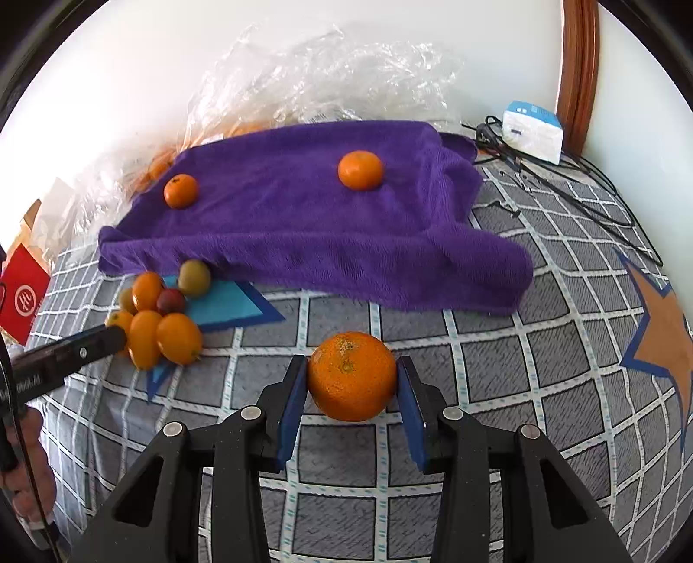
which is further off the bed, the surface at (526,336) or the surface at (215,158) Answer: the surface at (215,158)
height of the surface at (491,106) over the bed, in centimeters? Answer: about 1.9 cm
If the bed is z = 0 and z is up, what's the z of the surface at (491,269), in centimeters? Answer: about 2.8 cm
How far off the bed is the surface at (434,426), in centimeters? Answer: about 4.7 cm
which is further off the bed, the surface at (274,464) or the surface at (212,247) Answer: the surface at (274,464)
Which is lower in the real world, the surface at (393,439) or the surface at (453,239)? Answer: the surface at (393,439)
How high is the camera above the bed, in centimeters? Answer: about 13.2 cm
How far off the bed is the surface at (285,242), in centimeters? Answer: about 3.3 cm
